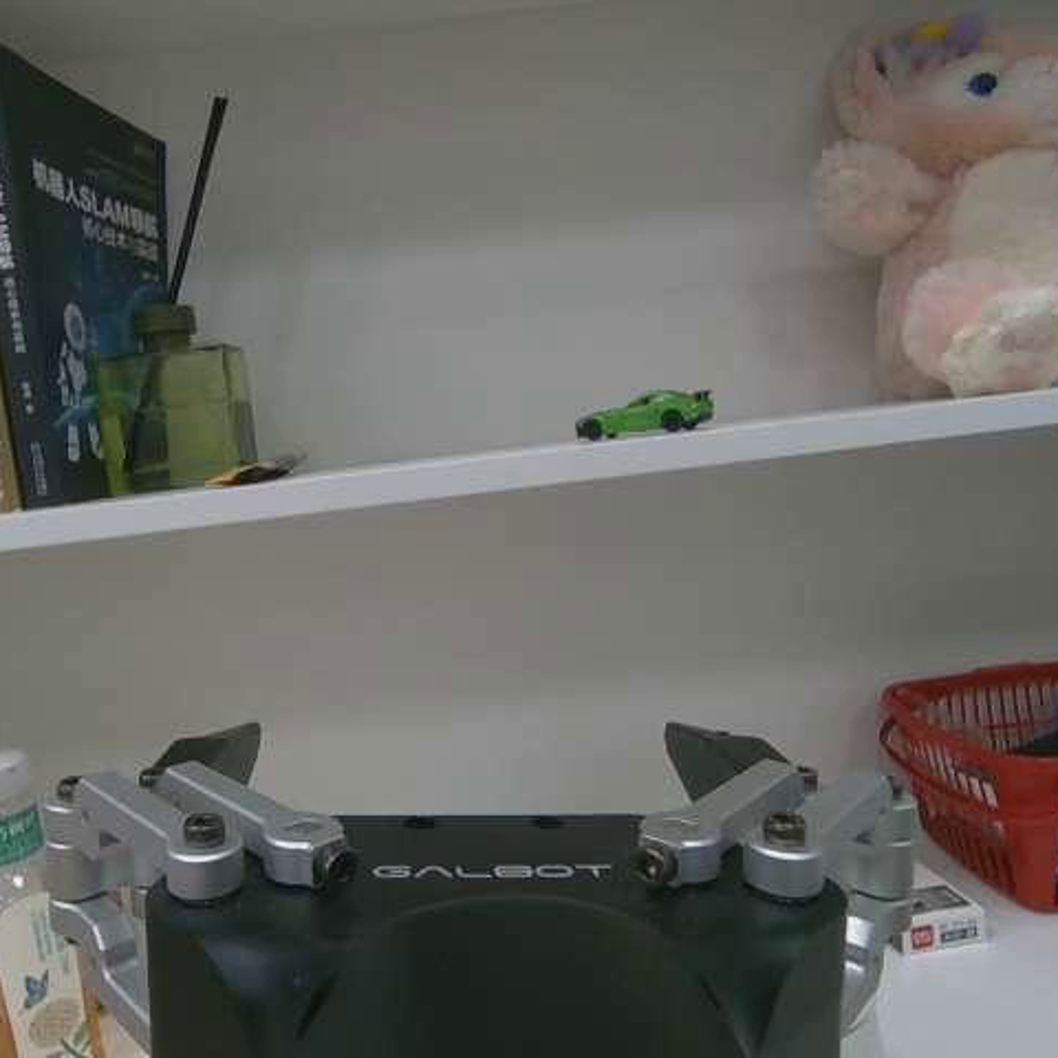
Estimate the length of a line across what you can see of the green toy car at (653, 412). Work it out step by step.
Actual size ≈ 8.0 cm
Edge pixels: (577, 421), (712, 406)
Size in the image = sqrt((712 - 577)^2 + (421 - 406)^2) = 136 px
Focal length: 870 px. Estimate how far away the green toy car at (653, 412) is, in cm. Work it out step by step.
Distance = focal length * actual size / size in the image = 870 * 8.0 / 136 = 51.2 cm
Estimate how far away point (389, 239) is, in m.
0.67
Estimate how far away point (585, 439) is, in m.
0.53
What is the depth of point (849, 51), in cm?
64.5
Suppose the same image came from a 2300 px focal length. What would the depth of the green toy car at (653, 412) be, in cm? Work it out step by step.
Distance = focal length * actual size / size in the image = 2300 * 8.0 / 136 = 135.3 cm
